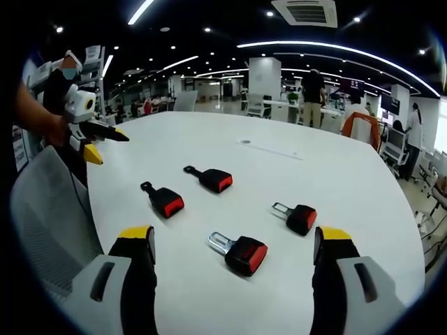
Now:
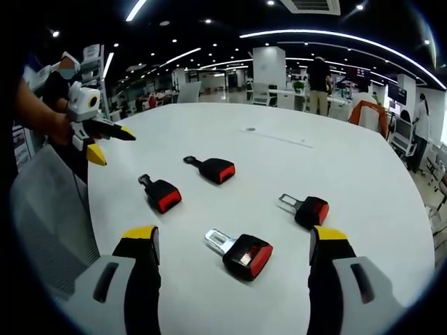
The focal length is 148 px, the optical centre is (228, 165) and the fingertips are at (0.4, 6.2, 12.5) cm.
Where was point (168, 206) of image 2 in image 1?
[172, 212]
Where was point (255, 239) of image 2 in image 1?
[253, 240]
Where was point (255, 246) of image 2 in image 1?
[253, 246]
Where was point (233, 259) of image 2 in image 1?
[235, 257]
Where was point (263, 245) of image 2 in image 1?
[260, 245]
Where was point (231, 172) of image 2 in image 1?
[229, 182]
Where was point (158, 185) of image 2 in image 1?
[162, 192]
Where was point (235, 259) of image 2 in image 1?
[236, 257]
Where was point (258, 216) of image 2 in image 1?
[253, 222]
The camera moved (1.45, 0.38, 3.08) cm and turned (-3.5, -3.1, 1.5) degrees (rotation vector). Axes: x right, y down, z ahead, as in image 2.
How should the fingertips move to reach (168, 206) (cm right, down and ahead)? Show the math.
Match in image 1: (172, 212)
Lens distortion: small
Corrected for the turn = (172, 212) rotated by (3.5, 3.1, -1.5) degrees = (183, 203)
Disparity in x = 183 − 168 = 15 px
Pixels from centre = 183 − 228 = -45 px
Depth = (focal length × move right − pixels from centre × move ahead) ÷ disparity = (148 × 1.45 − (-45) × 3.08) ÷ 15 = (214.6 − (-138.6)) ÷ 15 = 353.2 ÷ 15 = 23.5 cm
Right of the camera ≈ -10.4 cm
Down from the camera ≈ 7.0 cm
Offset = (right, down, depth) − fingertips = (-10.4, 7.0, 23.5) − (0.4, 6.2, 12.5) = (-10.8, 0.8, 11.0) cm
Between the fingers? no
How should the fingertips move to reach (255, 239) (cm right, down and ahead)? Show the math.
Match in image 1: (253, 240)
Lens distortion: too large to triangulate
Depth by eye ≈ 16.1 cm
Right of the camera ≈ 3.3 cm
Down from the camera ≈ 8.8 cm
Offset = (right, down, depth) − fingertips = (3.3, 8.8, 16.1) − (0.4, 6.2, 12.5) = (2.9, 2.6, 3.6) cm
Between the fingers? no
